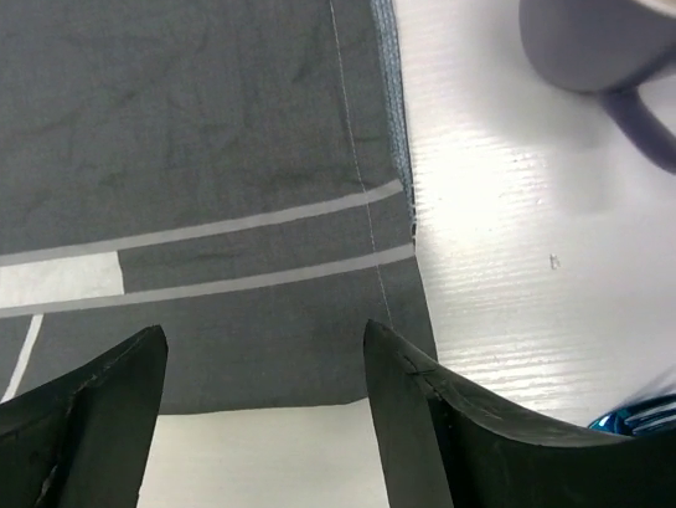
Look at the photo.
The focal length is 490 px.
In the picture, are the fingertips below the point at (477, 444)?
No.
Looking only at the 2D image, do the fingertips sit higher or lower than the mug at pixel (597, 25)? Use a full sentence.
In the 2D image, the fingertips appear lower than the mug at pixel (597, 25).
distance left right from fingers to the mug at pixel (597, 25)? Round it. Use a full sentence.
The horizontal offset in the image from the tool tip to the mug at pixel (597, 25) is 4 inches to the right.
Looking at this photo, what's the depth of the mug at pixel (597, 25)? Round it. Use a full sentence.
The distance between the lens and the mug at pixel (597, 25) is 6 inches.
